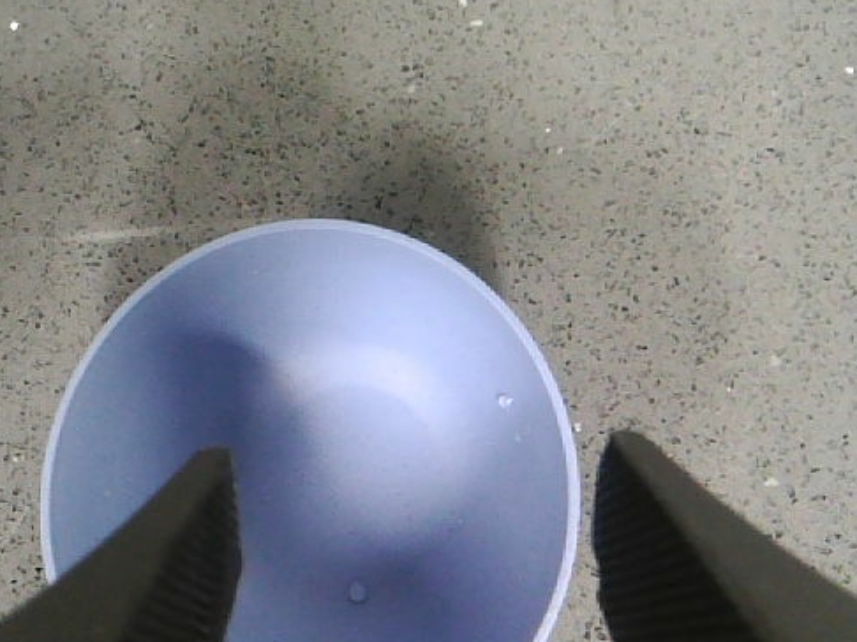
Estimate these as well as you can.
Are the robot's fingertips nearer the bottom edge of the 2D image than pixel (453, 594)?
no

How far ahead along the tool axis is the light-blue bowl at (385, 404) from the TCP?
16.3 cm

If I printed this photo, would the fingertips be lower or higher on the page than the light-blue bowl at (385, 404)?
lower

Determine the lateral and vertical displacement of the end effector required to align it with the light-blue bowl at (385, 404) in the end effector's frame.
left 1.1 cm, down 7.6 cm

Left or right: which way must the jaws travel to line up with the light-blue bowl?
left

